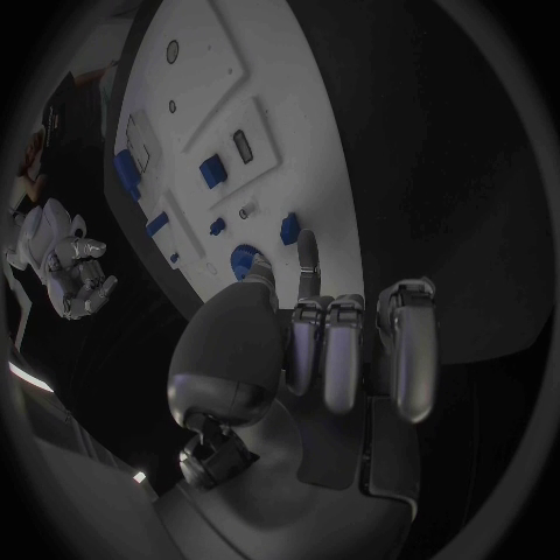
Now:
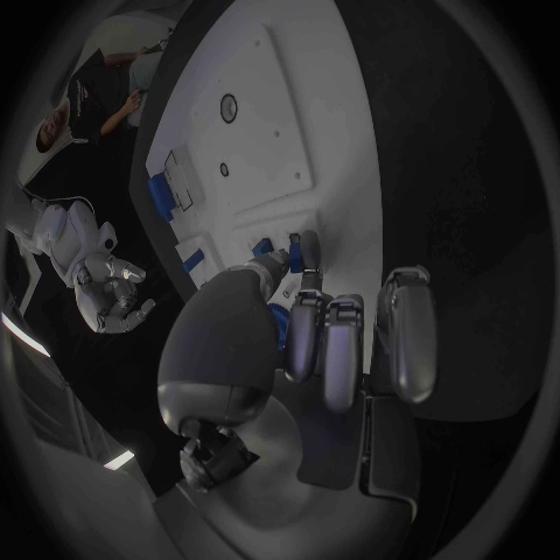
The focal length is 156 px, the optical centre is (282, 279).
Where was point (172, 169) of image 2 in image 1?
[132, 134]
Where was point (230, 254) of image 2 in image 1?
[190, 203]
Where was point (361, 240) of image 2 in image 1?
[305, 110]
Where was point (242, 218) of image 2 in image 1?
[193, 151]
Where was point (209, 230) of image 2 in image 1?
[170, 186]
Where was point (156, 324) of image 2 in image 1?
[149, 334]
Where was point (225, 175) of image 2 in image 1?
[173, 111]
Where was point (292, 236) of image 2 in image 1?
[234, 134]
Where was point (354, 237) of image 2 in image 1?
[297, 109]
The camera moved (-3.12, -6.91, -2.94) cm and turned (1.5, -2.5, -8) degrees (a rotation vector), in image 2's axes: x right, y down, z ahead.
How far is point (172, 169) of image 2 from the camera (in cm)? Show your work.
In image 1: (132, 134)
Lens distortion: too large to triangulate
Estimated depth ~ 16.8 cm
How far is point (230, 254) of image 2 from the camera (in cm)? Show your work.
In image 1: (190, 203)
Lens distortion: too large to triangulate
Estimated depth ~ 22.9 cm
